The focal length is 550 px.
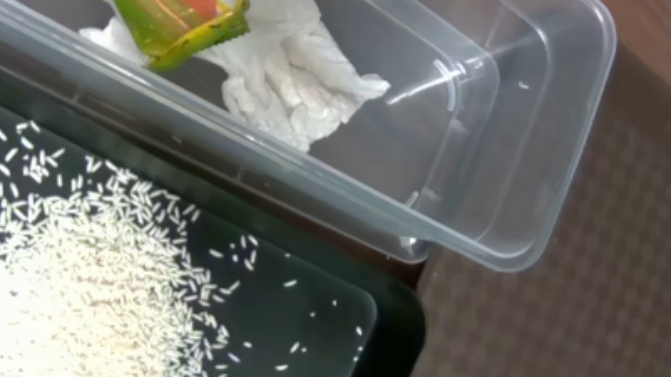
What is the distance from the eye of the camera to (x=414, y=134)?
0.329m

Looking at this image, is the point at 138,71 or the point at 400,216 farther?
the point at 400,216

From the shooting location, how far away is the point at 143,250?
0.885 feet

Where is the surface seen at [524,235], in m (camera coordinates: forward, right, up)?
(0.255, 0.090, -0.022)

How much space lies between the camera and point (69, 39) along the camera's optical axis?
0.604 ft

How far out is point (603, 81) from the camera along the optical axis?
25.7 cm

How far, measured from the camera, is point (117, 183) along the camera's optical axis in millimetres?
267

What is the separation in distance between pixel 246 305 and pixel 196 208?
58 millimetres

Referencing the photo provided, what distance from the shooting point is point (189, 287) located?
0.911ft

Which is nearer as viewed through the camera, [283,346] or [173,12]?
[173,12]

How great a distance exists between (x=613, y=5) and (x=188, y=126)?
0.332 m

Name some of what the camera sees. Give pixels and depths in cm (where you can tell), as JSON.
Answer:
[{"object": "rice grains", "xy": [61, 332], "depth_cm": 25.4}, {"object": "clear tub", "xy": [529, 98]}, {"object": "white tissue", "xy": [286, 66], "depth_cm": 26.8}]

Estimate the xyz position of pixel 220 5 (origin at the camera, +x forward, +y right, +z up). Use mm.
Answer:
(235, -48, 76)

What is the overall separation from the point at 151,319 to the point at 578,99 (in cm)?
23.7

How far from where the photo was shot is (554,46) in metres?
0.282

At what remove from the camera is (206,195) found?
282 mm

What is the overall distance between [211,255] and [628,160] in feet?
1.001

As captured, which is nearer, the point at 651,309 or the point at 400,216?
the point at 400,216
